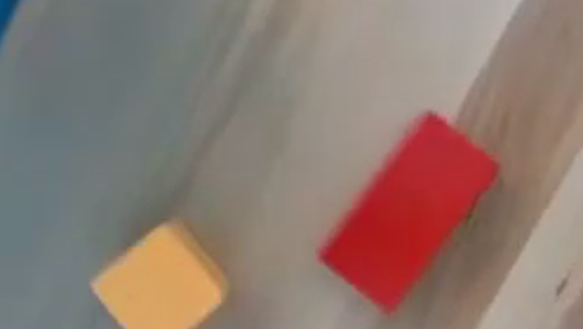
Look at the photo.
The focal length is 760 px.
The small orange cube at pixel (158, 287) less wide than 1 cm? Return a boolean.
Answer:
False
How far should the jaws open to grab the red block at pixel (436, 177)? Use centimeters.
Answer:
2.9 cm
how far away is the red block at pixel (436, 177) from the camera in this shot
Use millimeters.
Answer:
244 mm
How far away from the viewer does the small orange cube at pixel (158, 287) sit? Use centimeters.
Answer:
22.5 cm
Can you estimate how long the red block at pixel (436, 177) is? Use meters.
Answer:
0.059 m
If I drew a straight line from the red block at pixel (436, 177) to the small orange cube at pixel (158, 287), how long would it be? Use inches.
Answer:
3.7 in
